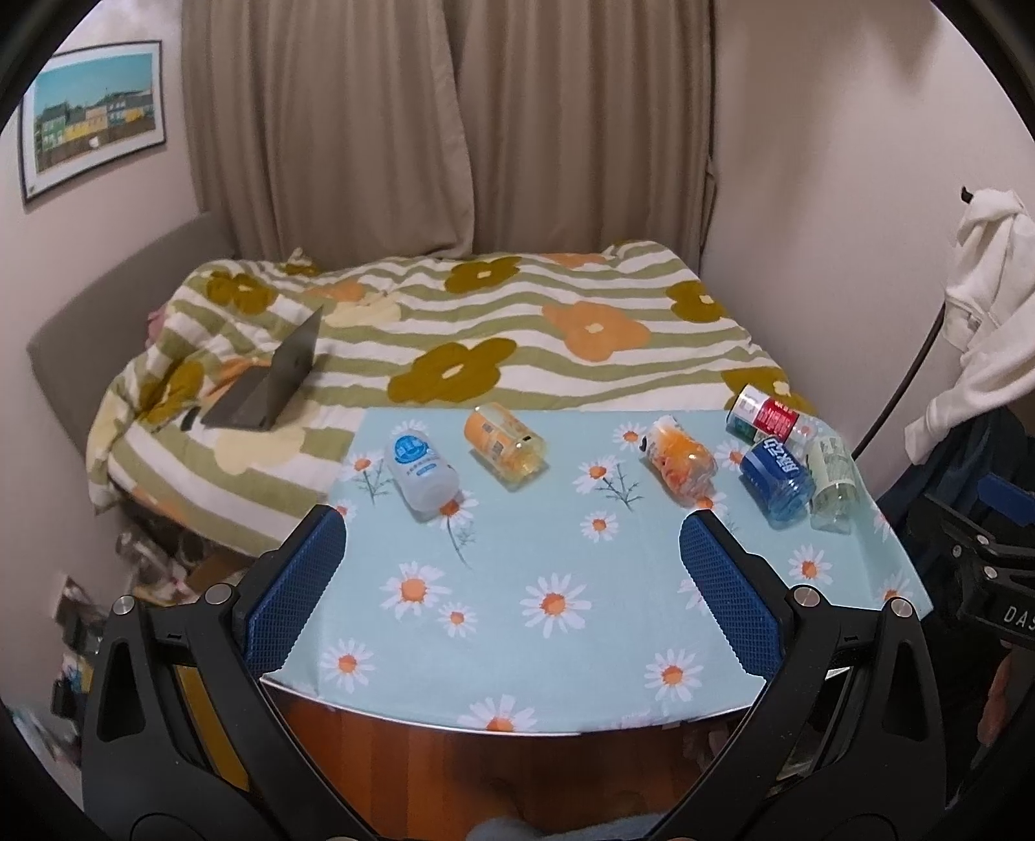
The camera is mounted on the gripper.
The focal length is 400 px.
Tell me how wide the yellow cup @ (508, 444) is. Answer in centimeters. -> 6.0 centimeters
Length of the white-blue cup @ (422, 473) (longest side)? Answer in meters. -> 0.090 meters
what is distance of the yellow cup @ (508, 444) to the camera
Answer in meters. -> 0.420 meters
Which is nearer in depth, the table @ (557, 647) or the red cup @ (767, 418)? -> the table
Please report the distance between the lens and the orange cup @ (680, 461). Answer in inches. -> 15.7 inches
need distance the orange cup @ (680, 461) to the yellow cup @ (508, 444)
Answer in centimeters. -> 18.6 centimeters
